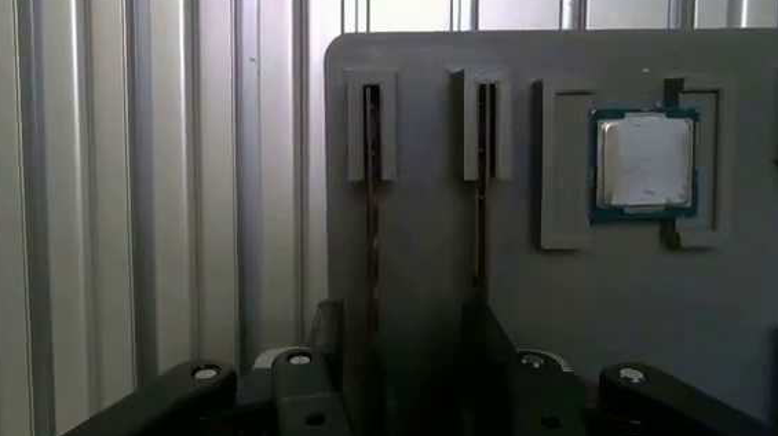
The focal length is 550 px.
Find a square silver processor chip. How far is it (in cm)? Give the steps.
Position in the image: (645, 147)
Edges: (645, 113), (645, 211)
Span in pixels = 211 - 113 = 98 px
Real span ~ 3.3 cm
Depth = focal length * real span / span in pixels = 550 * 3.3 / 98 = 18.5 cm
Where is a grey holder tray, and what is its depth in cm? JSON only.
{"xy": [687, 296], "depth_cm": 19.3}
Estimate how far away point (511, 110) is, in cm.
18.6
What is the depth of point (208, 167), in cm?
19.9
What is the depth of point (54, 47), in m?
0.197
